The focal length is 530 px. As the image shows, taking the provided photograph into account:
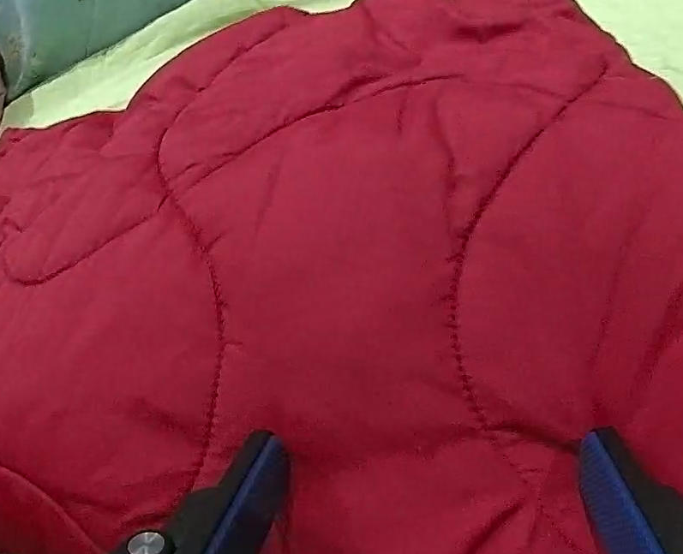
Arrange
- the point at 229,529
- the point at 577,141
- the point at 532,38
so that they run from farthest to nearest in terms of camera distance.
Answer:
the point at 532,38, the point at 577,141, the point at 229,529

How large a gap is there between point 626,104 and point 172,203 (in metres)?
0.154

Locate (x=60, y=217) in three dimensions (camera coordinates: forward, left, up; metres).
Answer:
(0.211, 0.126, 0.027)

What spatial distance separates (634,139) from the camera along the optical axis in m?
0.131

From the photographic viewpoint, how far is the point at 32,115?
2.169 feet

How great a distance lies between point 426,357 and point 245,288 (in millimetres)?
53

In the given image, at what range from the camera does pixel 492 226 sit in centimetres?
12.9

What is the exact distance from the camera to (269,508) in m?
0.100

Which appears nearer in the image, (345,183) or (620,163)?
(620,163)

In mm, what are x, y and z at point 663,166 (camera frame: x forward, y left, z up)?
(122, -86, 31)

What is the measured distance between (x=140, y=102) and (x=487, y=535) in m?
0.296

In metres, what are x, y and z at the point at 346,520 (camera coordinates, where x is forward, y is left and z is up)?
(0.103, 0.000, -0.051)

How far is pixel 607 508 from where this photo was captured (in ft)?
0.269

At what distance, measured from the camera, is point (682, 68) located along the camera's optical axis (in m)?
0.268

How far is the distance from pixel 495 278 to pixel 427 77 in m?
0.099

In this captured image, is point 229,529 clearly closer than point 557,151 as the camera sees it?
Yes

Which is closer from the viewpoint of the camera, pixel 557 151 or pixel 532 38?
pixel 557 151

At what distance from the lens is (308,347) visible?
0.124 m

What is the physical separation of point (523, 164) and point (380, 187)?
0.132 ft

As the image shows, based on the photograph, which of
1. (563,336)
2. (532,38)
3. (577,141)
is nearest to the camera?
(563,336)

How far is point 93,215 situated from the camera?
0.196m

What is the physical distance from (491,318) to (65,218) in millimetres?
183

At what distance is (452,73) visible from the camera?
7.15 inches
